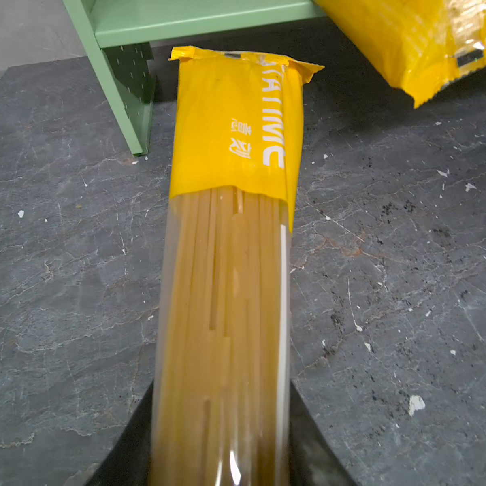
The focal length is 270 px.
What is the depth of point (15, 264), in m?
0.258
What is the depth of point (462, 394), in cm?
17.4
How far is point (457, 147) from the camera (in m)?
0.285
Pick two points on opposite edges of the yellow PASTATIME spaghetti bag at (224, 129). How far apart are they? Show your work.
Physical size ~ 6.4 cm
Edges: (176, 120), (302, 144)
Size in the image = sqrt((302 - 176)**2 + (144 - 120)**2) = 128 px
